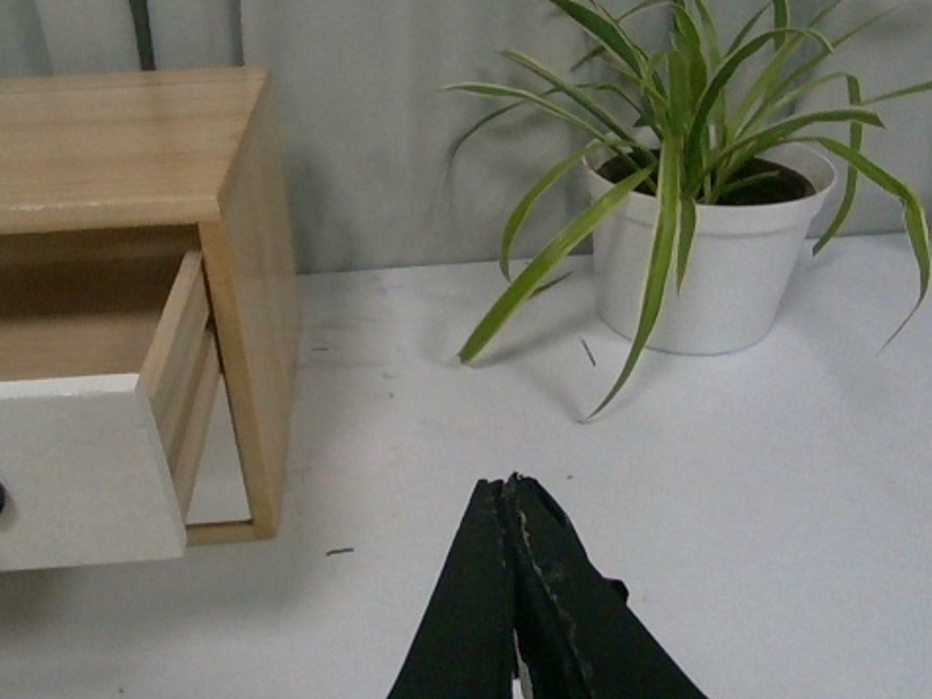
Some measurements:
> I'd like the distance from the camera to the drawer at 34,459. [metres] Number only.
0.247
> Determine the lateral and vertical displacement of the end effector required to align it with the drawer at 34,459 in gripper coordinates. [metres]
left: 0.127 and down: 0.092
